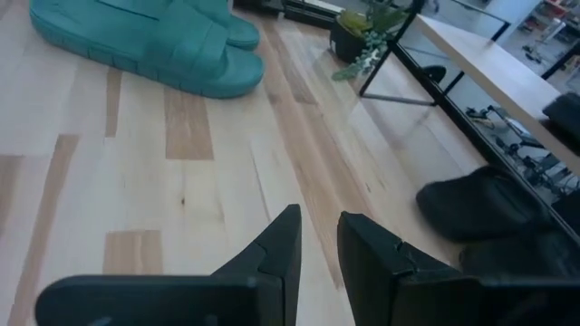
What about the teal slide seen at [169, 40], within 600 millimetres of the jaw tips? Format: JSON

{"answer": true}

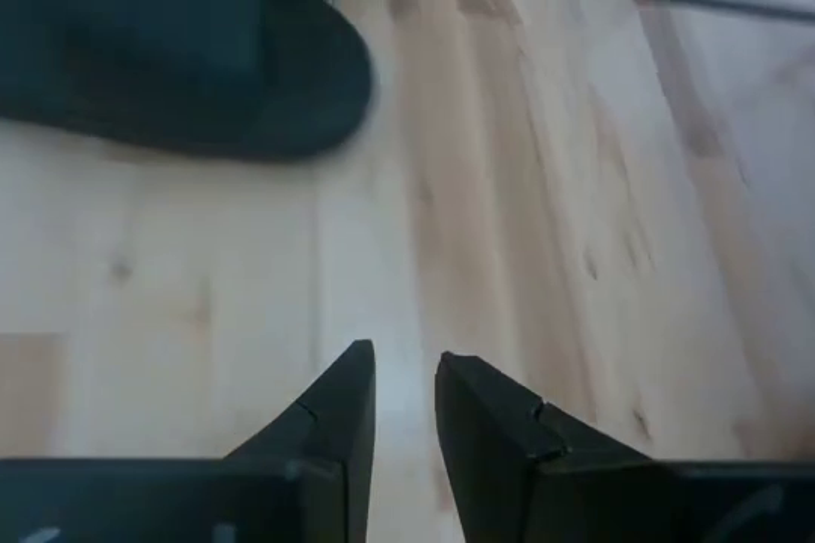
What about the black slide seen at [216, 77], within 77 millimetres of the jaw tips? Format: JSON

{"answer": false}

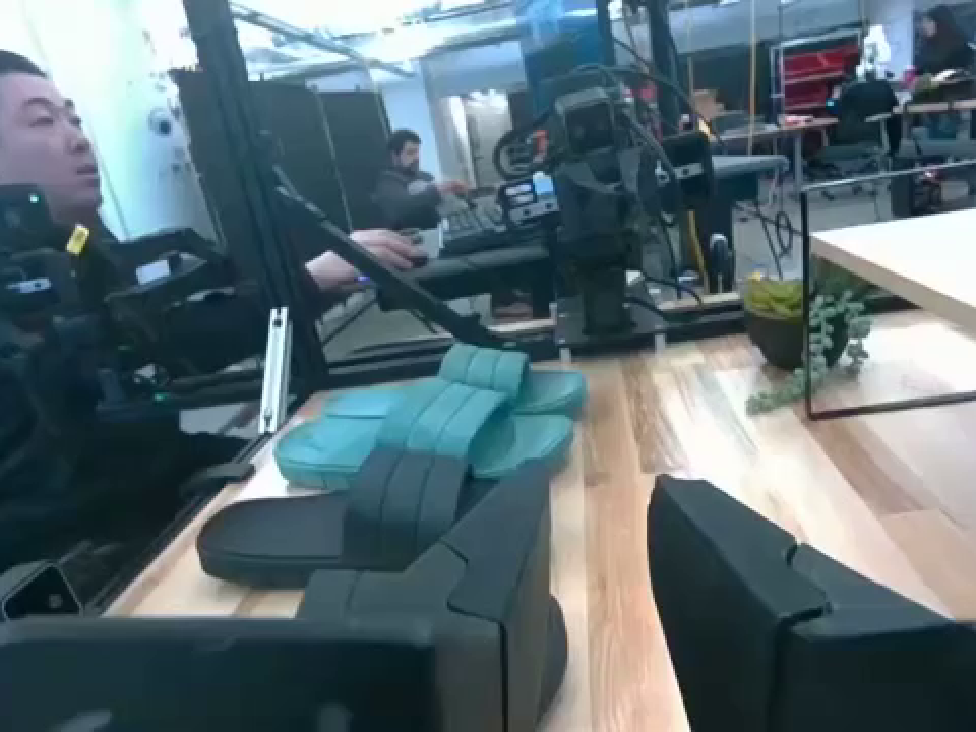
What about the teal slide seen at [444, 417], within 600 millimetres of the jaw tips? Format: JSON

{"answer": true}

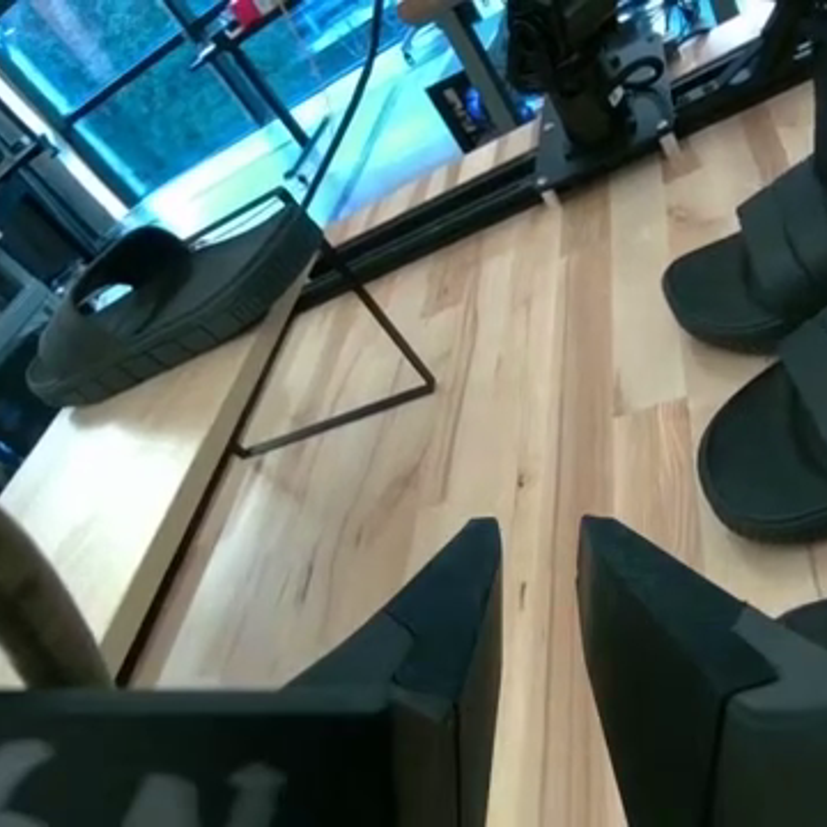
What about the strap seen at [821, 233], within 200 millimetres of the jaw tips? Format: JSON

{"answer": false}

